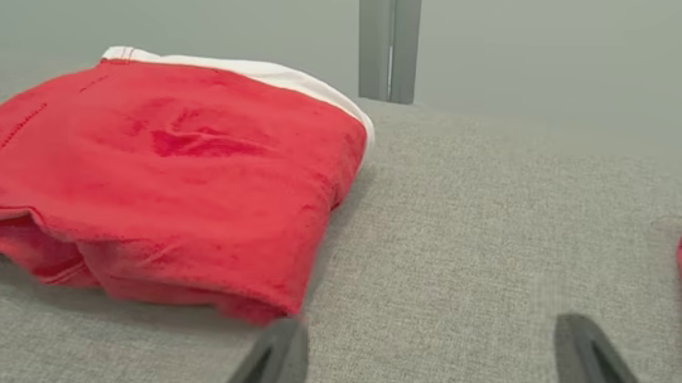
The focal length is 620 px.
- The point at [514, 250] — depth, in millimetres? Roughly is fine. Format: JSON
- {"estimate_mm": 292}
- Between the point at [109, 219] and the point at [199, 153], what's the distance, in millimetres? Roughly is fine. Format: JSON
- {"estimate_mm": 61}
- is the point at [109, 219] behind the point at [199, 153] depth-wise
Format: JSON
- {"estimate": false}
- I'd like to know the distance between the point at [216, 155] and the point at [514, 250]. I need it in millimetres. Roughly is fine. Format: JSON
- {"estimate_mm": 143}
